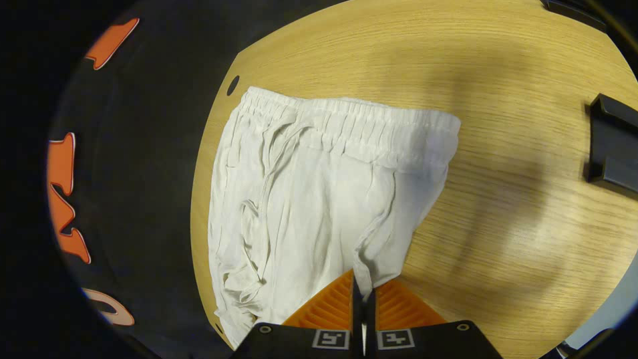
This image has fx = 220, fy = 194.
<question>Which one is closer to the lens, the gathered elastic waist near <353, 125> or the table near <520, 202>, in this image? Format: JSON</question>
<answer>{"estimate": "table"}</answer>
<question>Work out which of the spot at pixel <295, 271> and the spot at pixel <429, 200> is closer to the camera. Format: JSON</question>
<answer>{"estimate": "spot at pixel <429, 200>"}</answer>
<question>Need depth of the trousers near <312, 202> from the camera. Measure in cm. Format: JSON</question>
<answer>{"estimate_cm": 17.2}</answer>
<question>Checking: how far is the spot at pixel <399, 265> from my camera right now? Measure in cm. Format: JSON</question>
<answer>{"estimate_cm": 11.9}</answer>
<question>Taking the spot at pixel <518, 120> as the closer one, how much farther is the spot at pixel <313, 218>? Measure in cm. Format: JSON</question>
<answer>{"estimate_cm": 9.1}</answer>
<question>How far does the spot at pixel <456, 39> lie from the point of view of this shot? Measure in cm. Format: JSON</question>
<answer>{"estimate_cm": 10.4}</answer>
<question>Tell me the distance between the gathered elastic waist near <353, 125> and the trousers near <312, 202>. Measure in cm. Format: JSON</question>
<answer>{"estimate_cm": 7.5}</answer>
